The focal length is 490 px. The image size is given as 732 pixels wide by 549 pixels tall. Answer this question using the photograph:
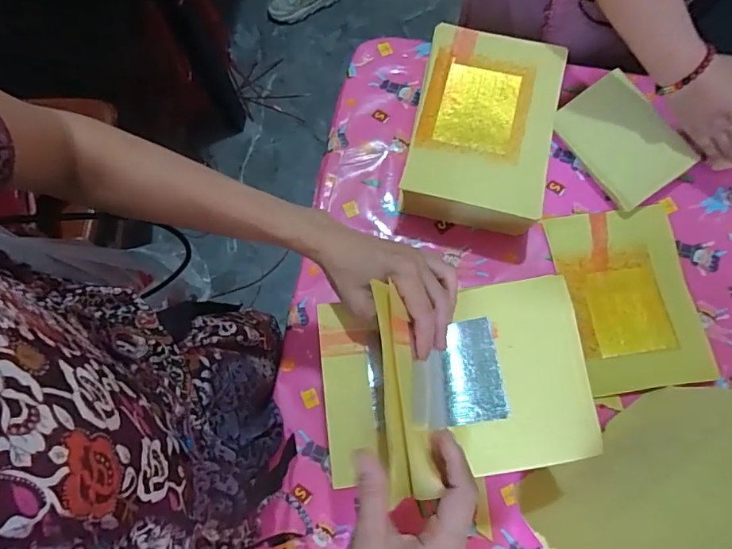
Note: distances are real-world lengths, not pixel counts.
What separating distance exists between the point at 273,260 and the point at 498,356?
108.8cm

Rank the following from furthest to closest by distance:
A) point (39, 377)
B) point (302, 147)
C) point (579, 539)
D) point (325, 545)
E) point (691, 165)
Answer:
point (302, 147), point (691, 165), point (325, 545), point (579, 539), point (39, 377)

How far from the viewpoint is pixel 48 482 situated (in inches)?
7.46

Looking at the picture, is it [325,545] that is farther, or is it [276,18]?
[276,18]

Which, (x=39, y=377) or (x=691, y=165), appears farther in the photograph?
(x=691, y=165)

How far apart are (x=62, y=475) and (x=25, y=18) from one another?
5.103 ft

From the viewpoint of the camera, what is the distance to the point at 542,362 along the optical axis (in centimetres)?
43.0

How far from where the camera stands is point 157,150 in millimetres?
394

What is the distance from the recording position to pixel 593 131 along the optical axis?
645 millimetres

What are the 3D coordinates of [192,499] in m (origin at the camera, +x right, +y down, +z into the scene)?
(-0.107, 0.138, 0.301)

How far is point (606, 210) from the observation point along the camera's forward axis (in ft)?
2.121

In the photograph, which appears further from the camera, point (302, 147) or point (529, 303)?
point (302, 147)

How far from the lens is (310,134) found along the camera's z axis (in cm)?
151.5

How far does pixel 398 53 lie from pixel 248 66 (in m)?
0.980

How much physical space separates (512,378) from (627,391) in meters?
0.239

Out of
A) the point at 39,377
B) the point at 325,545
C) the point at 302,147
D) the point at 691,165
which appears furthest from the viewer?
the point at 302,147

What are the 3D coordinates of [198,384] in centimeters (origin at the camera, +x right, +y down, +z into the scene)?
(-14.2, 9.4, 41.7)

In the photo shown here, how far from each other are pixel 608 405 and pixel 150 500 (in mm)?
528

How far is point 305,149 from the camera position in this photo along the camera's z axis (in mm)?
1513

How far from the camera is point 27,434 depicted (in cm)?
18.5

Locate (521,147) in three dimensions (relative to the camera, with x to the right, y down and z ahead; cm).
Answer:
(18.6, -15.3, 58.6)

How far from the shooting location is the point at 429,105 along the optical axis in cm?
60.8

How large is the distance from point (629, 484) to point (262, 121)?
1395 mm
